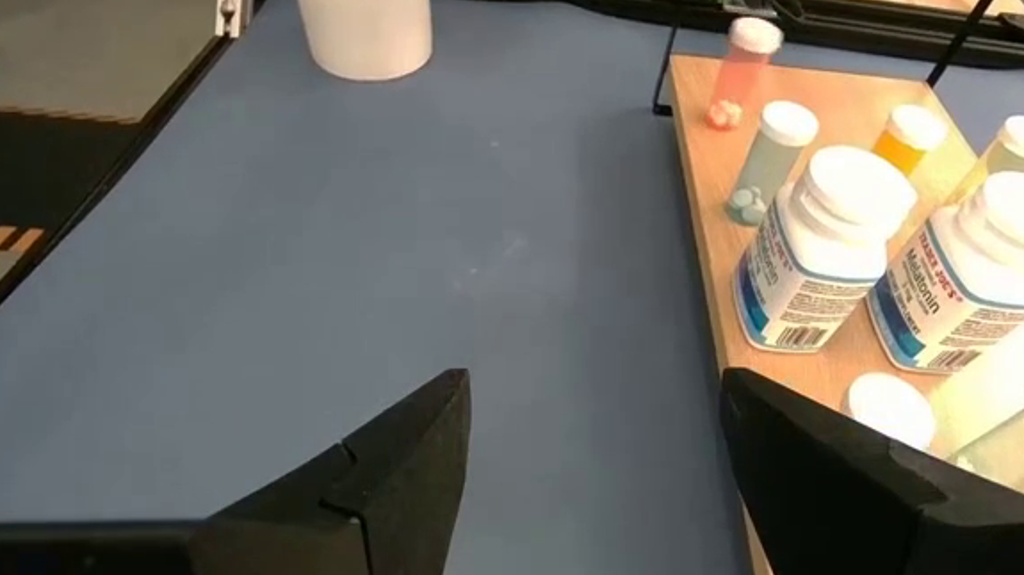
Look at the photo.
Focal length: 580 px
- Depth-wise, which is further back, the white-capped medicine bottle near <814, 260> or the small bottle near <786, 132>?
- The small bottle
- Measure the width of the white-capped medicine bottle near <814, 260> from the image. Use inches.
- 1.9 in
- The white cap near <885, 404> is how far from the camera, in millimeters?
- 181 mm
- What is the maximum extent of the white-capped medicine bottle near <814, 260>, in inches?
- 3.6 in
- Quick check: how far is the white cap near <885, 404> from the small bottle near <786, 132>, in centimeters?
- 14.1 cm
